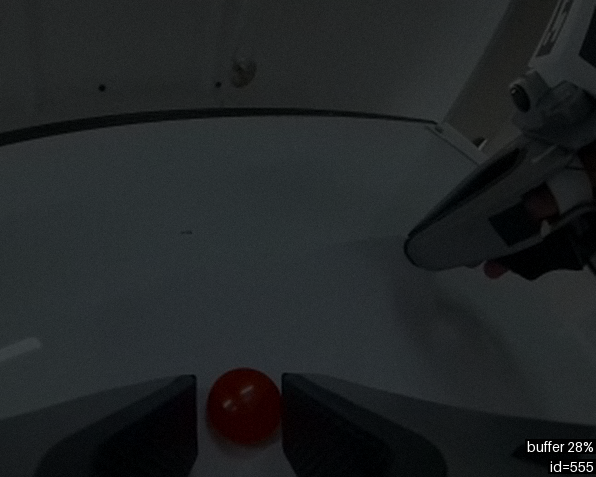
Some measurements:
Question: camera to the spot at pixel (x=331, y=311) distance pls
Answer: 15.7 centimetres

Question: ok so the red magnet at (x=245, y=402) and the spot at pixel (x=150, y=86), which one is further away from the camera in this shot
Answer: The spot at pixel (x=150, y=86)

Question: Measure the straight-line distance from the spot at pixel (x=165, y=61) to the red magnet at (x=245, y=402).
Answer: 255.6 centimetres

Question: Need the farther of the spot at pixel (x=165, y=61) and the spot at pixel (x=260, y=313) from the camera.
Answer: The spot at pixel (x=165, y=61)

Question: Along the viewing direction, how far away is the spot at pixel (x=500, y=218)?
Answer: 12.4 centimetres

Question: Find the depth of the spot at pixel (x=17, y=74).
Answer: 108.5 centimetres

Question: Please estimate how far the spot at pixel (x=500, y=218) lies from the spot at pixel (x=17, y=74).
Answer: 239.3 centimetres

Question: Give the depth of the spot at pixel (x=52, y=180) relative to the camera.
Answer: 13.8 centimetres

